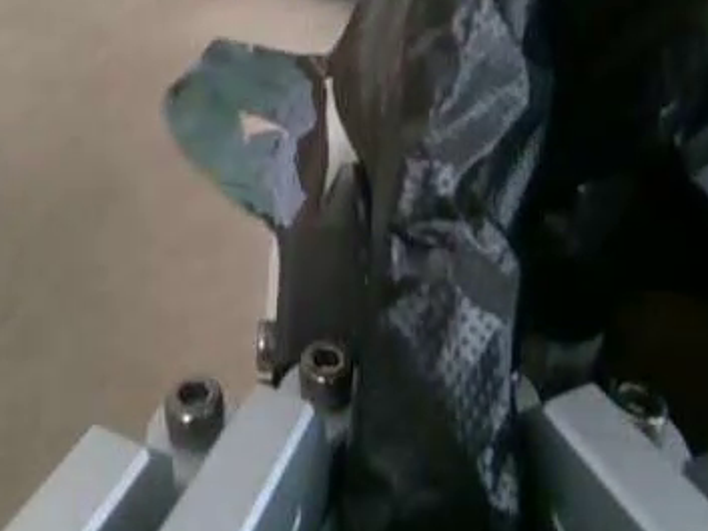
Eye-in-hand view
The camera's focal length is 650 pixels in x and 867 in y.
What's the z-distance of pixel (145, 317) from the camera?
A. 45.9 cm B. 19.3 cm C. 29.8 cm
A
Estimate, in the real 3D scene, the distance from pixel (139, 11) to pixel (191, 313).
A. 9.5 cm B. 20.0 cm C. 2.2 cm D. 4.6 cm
B
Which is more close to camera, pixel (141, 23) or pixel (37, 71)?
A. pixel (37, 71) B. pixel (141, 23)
A
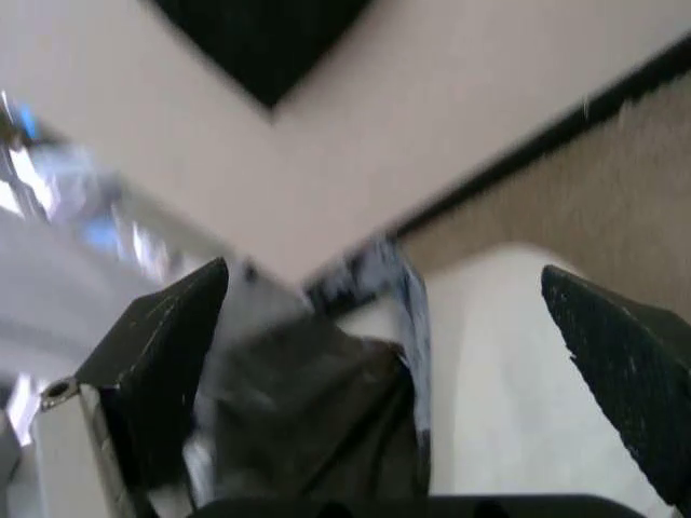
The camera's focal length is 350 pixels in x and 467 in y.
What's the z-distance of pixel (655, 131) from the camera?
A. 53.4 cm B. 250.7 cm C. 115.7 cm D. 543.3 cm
A
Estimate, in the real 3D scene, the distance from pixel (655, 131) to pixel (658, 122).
1.1 cm
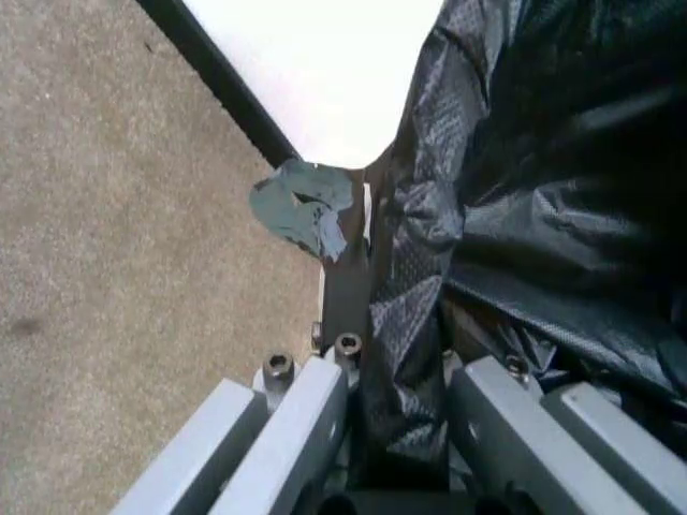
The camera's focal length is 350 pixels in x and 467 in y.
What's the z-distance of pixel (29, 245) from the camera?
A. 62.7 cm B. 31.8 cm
B
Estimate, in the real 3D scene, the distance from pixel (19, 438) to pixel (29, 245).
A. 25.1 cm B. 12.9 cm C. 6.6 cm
B
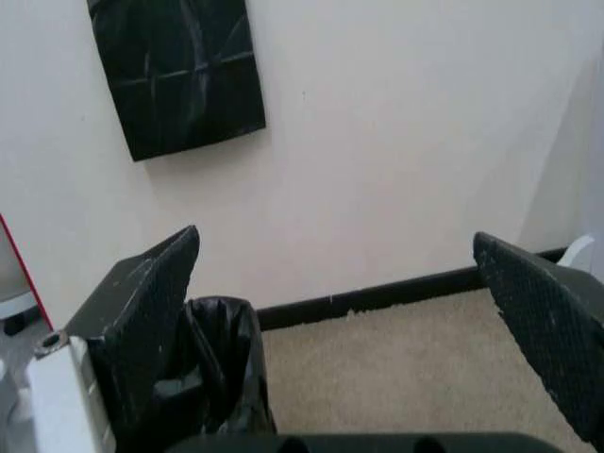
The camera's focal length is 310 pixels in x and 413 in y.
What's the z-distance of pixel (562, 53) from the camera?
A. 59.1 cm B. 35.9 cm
A
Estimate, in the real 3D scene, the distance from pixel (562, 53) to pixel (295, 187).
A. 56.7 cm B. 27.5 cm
A
